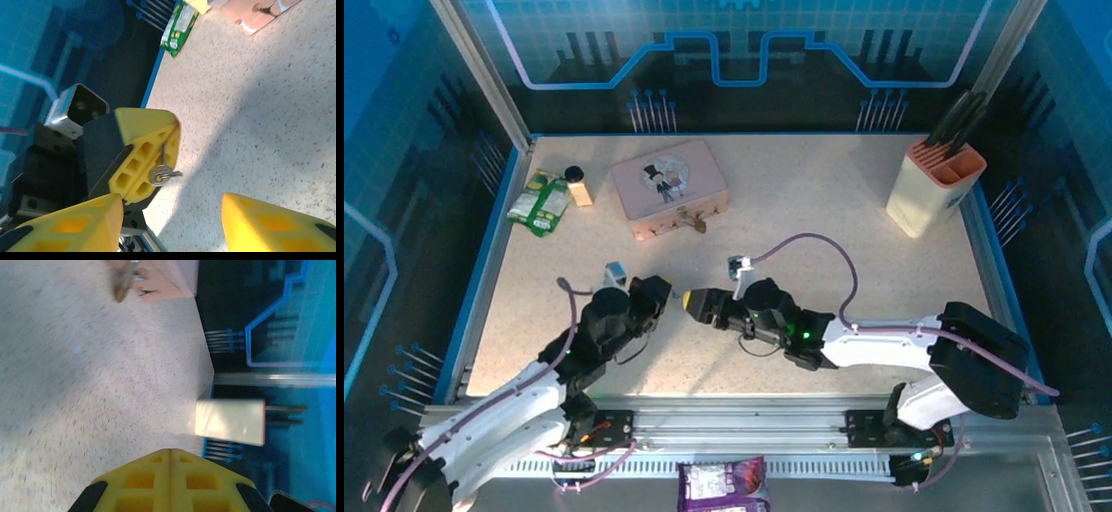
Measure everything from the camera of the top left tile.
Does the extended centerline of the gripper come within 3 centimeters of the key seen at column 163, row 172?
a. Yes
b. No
a

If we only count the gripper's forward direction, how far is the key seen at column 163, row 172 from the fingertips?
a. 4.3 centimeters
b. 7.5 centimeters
a

